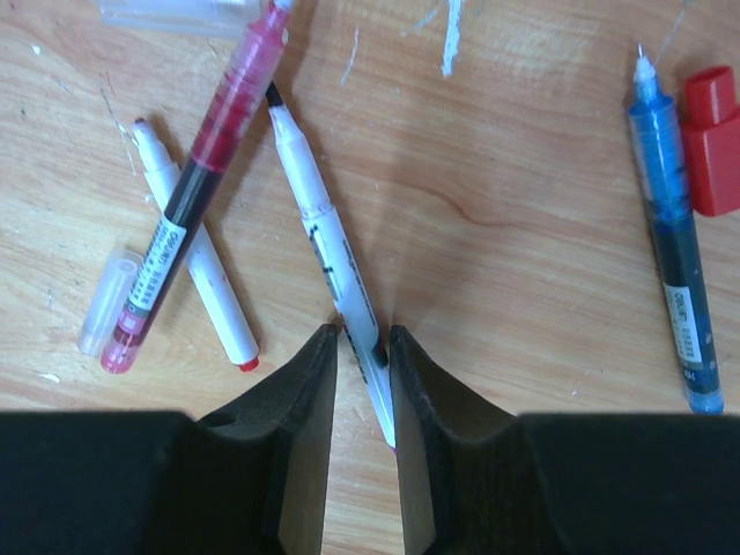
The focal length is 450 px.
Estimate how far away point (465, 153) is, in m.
0.12
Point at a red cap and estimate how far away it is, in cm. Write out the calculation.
Position in the image: (710, 130)
Endpoints: (710, 68), (710, 215)
Apparent size = 215 - 68 = 147 px
True size ≈ 3.4 cm
Depth = focal length * true size / apparent size = 450 * 3.4 / 147 = 10.4 cm
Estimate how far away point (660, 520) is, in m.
0.03
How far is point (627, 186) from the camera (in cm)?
12.0
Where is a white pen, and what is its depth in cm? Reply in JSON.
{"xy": [319, 216], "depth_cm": 12.4}
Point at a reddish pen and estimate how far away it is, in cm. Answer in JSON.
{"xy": [256, 58], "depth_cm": 9.8}
